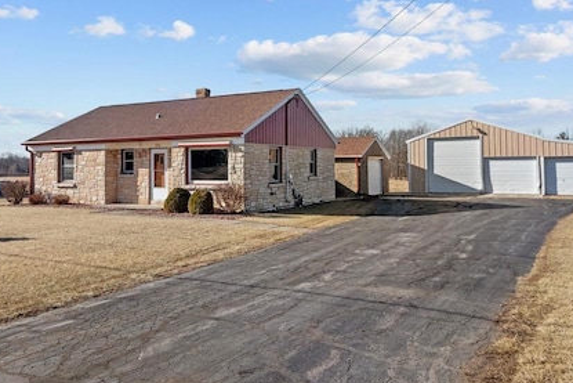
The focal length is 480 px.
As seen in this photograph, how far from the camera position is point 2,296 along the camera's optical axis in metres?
6.60

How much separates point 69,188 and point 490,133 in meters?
23.0

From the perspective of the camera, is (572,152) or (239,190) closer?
(239,190)

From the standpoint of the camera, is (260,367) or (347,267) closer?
(260,367)

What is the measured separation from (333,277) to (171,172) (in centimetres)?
1262

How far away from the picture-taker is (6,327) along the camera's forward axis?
217 inches

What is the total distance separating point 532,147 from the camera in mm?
27094

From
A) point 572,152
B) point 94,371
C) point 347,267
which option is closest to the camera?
point 94,371

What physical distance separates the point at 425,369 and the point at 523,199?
2260 centimetres

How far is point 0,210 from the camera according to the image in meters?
20.0

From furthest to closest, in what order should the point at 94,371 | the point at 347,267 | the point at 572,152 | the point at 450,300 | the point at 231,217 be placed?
the point at 572,152
the point at 231,217
the point at 347,267
the point at 450,300
the point at 94,371

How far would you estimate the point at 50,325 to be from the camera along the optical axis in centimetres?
553

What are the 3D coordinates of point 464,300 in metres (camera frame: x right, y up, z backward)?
(2.35, -1.43, -6.32)

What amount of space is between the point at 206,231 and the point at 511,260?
735cm

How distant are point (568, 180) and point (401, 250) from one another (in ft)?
71.1

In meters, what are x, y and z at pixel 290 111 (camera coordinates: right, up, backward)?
(0.18, 3.44, -20.30)

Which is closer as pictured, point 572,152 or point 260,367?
point 260,367

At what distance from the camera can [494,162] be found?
28.1 metres

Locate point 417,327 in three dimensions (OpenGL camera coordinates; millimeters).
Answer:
(1457, -1498, -5336)

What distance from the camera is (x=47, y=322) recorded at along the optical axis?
563cm

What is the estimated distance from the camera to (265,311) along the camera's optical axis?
19.5 feet

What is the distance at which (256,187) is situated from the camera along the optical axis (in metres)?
18.0

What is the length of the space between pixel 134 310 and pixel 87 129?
18559 millimetres
